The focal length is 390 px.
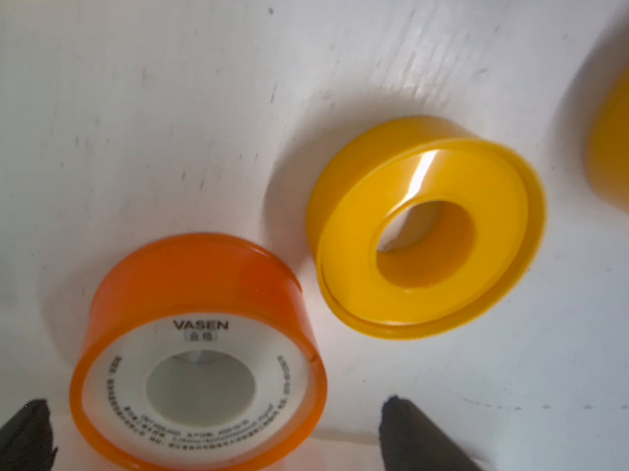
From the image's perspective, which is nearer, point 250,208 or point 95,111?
point 95,111

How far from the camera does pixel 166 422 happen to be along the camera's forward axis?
113mm

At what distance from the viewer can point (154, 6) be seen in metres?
0.075

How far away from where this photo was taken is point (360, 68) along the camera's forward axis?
0.309 feet

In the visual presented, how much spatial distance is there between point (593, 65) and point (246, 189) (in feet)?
0.297

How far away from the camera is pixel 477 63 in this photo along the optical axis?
0.333 ft

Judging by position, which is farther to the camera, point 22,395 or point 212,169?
point 22,395

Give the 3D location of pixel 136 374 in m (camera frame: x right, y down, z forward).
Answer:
(-0.048, 0.035, 0.099)

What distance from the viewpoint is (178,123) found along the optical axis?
0.090 meters

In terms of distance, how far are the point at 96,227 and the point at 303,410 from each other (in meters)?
0.079

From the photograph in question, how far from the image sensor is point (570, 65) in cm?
10.8

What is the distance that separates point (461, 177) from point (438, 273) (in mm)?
29

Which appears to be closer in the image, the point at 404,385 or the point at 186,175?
the point at 186,175

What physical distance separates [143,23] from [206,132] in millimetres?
27

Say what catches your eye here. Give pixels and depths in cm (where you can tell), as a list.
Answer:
- orange roll [198,356]
- yellow roll [424,225]: 12.3 cm

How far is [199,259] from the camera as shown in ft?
0.329

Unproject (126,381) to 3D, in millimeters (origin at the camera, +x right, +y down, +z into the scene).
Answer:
(-51, 38, 100)

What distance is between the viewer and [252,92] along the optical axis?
90mm
